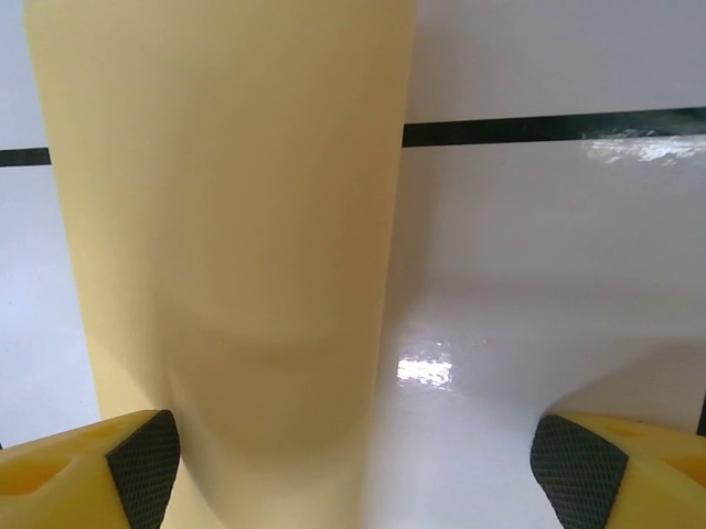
Input: how far are the fingertips from the yellow paper sheet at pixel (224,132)?
Output: approx. 2.6 inches
